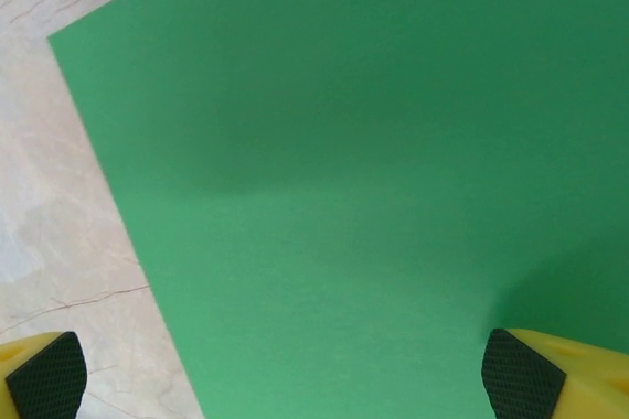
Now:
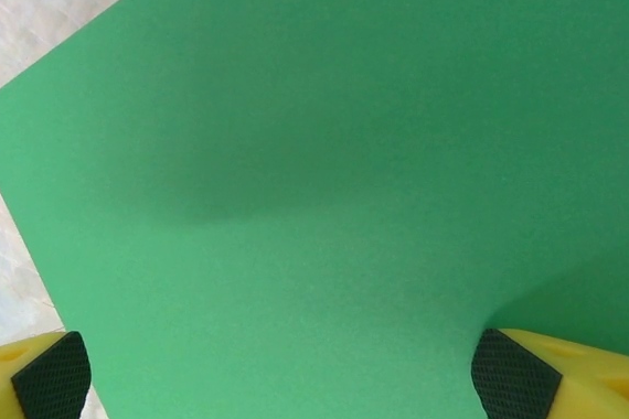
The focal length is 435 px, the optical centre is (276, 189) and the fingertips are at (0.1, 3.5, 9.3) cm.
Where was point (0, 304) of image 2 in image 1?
[68, 258]
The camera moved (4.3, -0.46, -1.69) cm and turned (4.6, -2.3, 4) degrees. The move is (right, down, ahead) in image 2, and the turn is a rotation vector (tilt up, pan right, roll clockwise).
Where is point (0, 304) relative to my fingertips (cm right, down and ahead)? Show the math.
In image 1: (68, 258)
Lens distortion: small
Corrected for the turn = (68, 258) rotated by (-4.6, 2.3, -4) degrees = (92, 307)
Parallax in x = 92 − 0 = 92 px
Pixels from centre = 92 − 276 = -184 px
Depth = (focal length × move right − pixels from centre × move ahead) ÷ parallax = (435 × 4.3 − (-184) × (-1.69)) ÷ 92 = (1870.5 − 310.96) ÷ 92 = 1559.54 ÷ 92 = 17.0 cm
Right of the camera ≈ -10.9 cm
Down from the camera ≈ 4.6 cm
From the fingertips = (right, down, depth) − fingertips = (-10.9, 4.6, 17.0) − (0.1, 3.5, 9.3) = (-11.0, 1.1, 7.7) cm
Between the fingers? no
